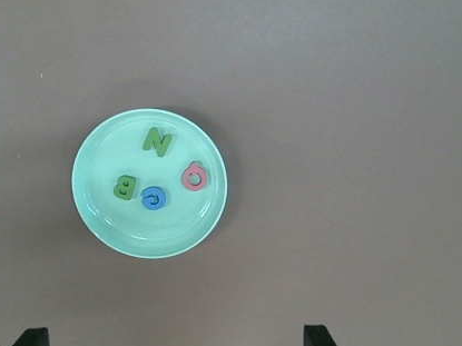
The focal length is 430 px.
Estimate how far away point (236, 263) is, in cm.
60.3
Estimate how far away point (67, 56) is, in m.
0.54
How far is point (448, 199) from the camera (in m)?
0.58
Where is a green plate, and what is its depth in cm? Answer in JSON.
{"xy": [149, 176], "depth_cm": 57.0}
